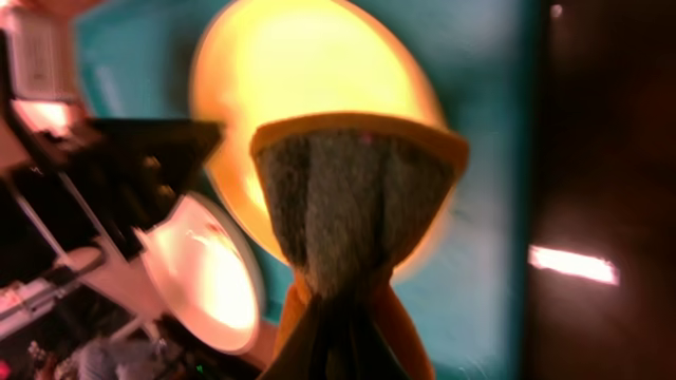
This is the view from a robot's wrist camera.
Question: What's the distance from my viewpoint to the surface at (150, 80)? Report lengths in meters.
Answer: Around 0.306 m.

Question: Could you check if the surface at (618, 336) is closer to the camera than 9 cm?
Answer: Nope.

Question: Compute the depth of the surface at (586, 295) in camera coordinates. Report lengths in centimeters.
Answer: Around 16.8 cm.

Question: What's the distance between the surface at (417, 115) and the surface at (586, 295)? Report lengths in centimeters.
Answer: Around 12.3 cm.

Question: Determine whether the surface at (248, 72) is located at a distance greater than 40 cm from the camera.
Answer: Nope.

